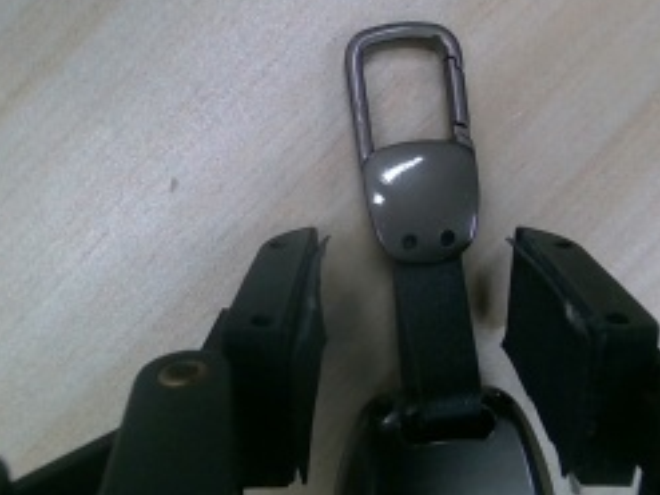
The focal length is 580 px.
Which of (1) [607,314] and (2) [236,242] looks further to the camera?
(2) [236,242]

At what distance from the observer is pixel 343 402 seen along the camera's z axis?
0.114 metres

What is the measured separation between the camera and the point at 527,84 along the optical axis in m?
0.110

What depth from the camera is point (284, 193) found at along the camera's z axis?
11.0 centimetres

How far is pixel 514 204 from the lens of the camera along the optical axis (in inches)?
4.40

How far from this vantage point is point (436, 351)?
86 mm

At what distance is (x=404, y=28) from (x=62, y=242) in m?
0.074

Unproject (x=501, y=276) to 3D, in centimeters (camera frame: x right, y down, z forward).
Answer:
(3.4, 0.6, 11.3)

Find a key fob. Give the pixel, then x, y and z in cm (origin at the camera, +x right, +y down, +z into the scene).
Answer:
(423, 266), at (1.5, 0.3, 9.1)

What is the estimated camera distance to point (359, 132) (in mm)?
105

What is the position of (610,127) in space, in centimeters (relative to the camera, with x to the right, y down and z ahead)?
(5.6, -2.4, 11.1)

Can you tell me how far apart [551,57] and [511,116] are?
1.4 centimetres

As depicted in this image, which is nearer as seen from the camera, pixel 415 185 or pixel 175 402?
pixel 175 402

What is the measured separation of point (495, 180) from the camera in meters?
0.111

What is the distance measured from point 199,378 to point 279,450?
0.59 inches

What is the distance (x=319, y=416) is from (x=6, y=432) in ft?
0.189

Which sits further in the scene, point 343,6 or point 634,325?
point 343,6

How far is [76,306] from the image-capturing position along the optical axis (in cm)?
10.9
